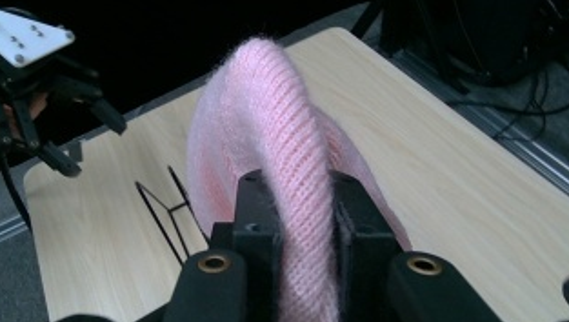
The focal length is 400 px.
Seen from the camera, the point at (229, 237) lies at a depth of 8.3 cm.
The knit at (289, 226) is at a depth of 8.0 cm.
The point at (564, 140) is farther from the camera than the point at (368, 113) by 79.3 cm.
